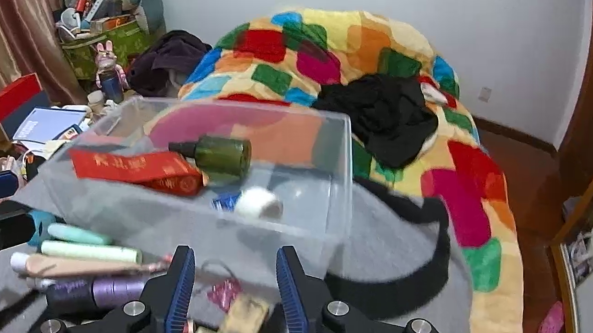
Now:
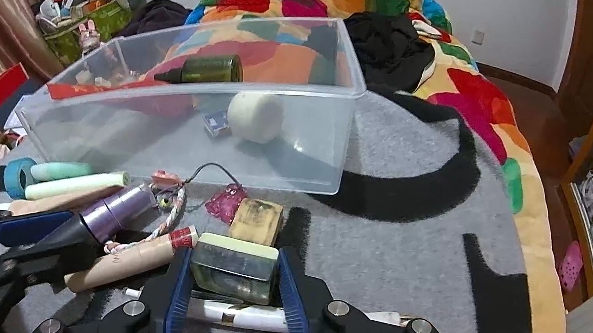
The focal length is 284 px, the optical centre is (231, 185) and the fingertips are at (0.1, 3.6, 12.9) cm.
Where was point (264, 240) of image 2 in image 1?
out of view
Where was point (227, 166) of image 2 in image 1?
[227, 262]
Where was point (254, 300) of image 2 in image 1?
out of view
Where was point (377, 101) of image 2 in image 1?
[368, 201]
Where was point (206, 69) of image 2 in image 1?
[218, 147]
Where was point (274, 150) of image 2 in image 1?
[269, 244]
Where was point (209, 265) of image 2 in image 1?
out of view
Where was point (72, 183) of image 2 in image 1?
[88, 250]
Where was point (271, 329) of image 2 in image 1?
out of view
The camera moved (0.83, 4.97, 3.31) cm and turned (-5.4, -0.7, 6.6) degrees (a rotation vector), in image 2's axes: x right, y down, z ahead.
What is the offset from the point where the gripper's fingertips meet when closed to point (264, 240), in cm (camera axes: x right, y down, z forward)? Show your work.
Same point in image 1: out of view, so can't triangulate
Estimated depth: about 13.8 cm
Right of the camera = (x - centre x) * depth / focal length = (264 - 231) * 13.8 / 284 = 1.6 cm
Down from the camera = (y - centre y) * depth / focal length = (240 - 185) * 13.8 / 284 = 2.7 cm
From the fingertips = (right, down, depth) - fingertips = (1.6, 2.7, 13.8) - (0.1, 3.6, 12.9) = (1.5, -0.9, 0.9) cm
Between the fingers? maybe
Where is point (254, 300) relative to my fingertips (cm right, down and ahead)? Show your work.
Same point in image 1: out of view, so can't triangulate
Estimated depth: about 11.6 cm
Right of the camera: about 1.0 cm
Down from the camera: about 5.0 cm
From the fingertips = (right, down, depth) - fingertips = (1.0, 5.0, 11.6) - (0.1, 3.6, 12.9) = (0.9, 1.4, -1.3) cm
Between the fingers? yes
